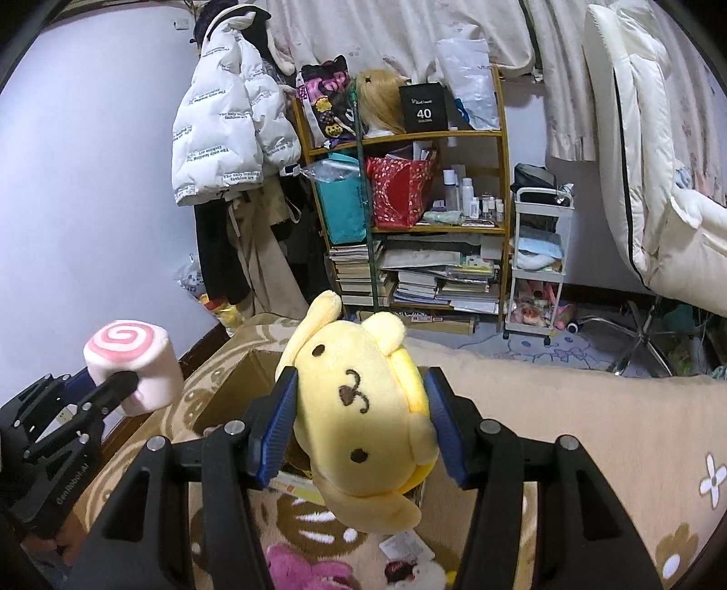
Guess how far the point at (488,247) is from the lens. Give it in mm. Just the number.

946

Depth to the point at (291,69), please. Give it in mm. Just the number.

846

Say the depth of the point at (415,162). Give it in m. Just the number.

0.816

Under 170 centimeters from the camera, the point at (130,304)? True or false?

true

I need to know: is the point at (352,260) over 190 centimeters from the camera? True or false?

false

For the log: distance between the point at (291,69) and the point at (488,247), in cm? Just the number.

108.6

